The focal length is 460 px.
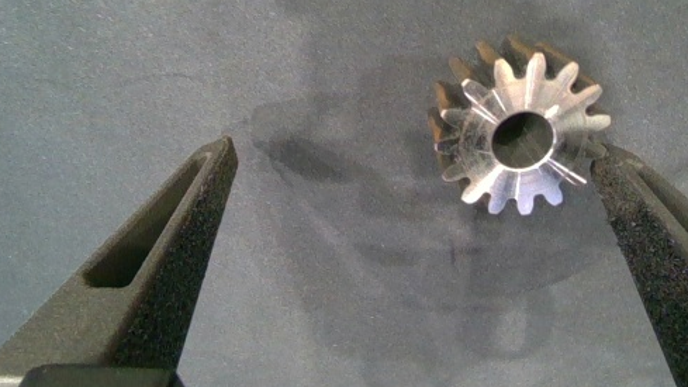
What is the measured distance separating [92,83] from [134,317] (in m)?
0.089

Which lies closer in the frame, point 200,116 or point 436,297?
point 200,116

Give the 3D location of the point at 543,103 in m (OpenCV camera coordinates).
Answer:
(0.047, -0.021, 0.102)

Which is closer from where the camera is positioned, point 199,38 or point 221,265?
point 199,38

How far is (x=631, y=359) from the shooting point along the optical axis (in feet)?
0.578

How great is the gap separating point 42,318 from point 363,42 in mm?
94

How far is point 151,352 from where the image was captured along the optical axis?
0.079 metres

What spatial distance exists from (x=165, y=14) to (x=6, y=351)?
0.293 ft

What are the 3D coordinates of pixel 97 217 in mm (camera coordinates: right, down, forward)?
(-82, 8, 158)

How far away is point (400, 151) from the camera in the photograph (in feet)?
0.455

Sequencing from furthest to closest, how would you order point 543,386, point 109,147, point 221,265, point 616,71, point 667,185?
1. point 543,386
2. point 221,265
3. point 109,147
4. point 616,71
5. point 667,185

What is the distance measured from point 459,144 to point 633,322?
0.389 feet

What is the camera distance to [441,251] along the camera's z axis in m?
0.157

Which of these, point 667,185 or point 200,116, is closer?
point 667,185

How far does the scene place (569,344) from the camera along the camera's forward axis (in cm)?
17.4

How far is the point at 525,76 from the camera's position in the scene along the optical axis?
0.335ft

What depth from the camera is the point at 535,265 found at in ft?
0.515

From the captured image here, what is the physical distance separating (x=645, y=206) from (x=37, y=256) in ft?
0.615

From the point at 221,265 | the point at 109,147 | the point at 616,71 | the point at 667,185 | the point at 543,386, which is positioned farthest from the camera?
the point at 543,386

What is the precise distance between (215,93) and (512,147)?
0.276 ft

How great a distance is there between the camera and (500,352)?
178mm

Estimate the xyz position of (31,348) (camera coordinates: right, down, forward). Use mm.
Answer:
(-44, 22, 69)

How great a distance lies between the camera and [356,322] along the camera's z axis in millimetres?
175
